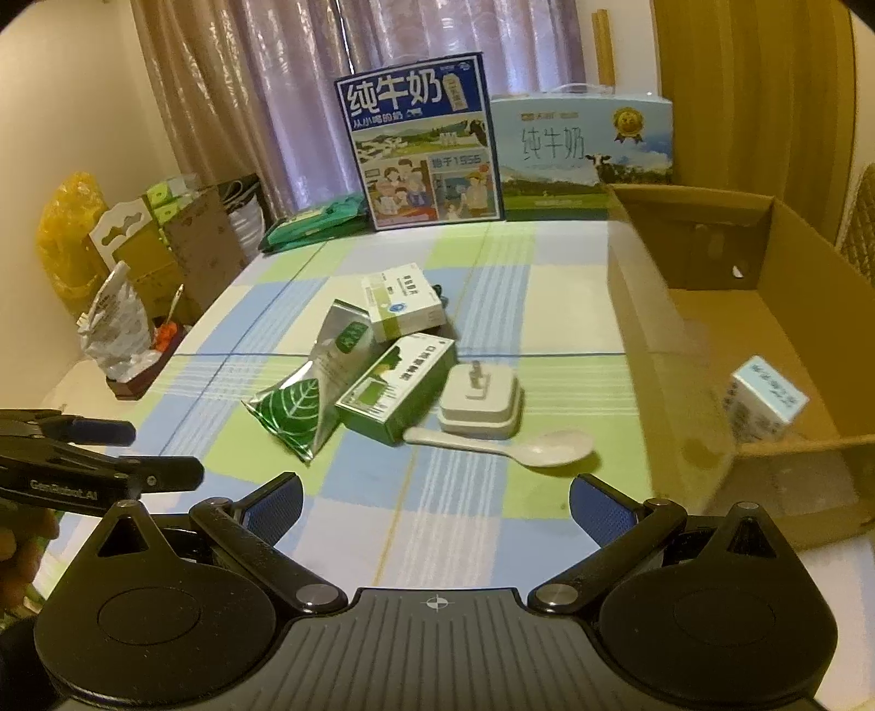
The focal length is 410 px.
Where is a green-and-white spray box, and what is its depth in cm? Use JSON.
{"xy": [399, 388], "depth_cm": 34.5}
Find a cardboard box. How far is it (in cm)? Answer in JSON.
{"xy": [563, 146], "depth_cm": 50.8}
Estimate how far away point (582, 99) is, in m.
0.45
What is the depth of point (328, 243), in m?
0.68
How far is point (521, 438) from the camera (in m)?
0.32
